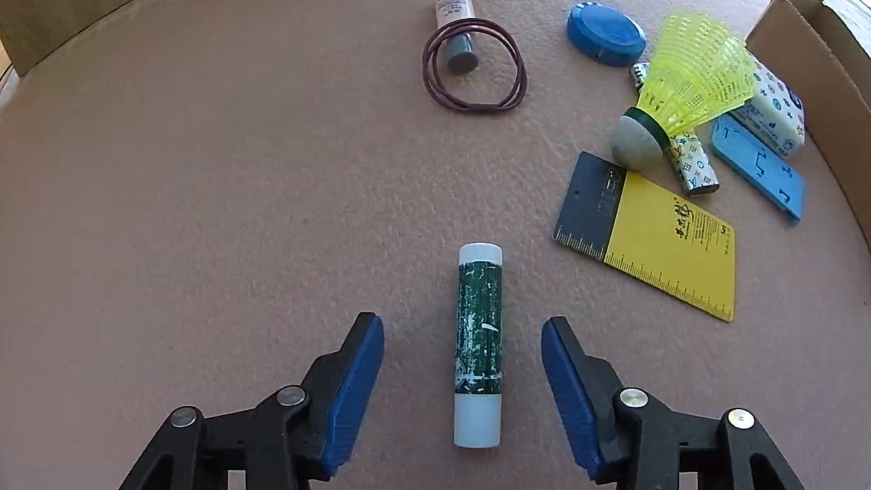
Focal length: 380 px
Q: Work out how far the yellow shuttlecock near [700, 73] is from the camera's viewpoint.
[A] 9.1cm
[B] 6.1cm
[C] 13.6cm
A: C
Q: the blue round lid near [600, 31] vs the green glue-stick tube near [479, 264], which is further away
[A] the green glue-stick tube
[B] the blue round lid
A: B
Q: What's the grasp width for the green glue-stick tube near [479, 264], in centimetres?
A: 1.5cm
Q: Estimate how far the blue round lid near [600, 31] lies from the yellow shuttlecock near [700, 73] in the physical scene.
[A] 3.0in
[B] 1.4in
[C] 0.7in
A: A
